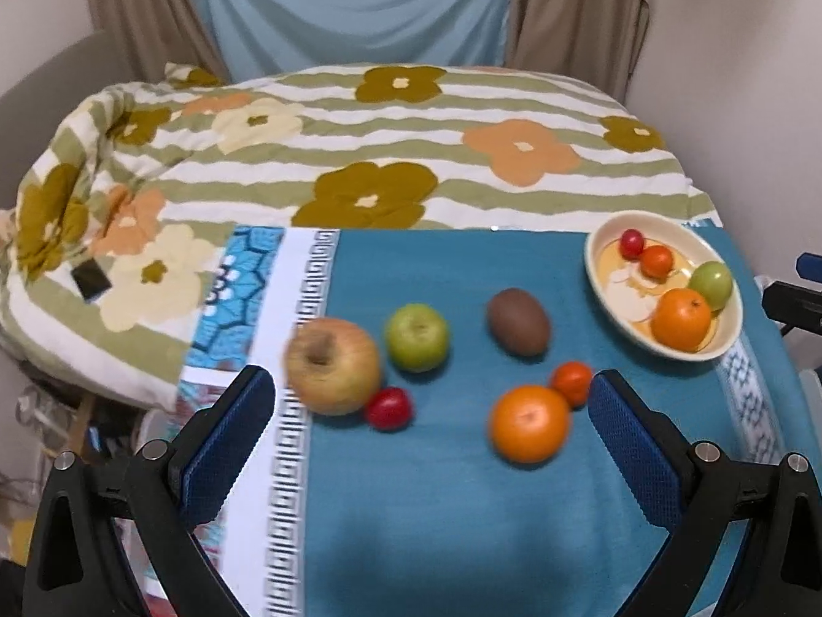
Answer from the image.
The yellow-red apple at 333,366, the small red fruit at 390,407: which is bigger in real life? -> The yellow-red apple.
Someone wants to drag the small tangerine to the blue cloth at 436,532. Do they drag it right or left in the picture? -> Left.
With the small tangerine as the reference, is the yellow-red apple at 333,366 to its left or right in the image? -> Left.
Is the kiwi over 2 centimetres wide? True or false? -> True.
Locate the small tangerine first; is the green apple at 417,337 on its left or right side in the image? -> Left.
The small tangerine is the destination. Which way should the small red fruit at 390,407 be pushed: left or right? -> Right.
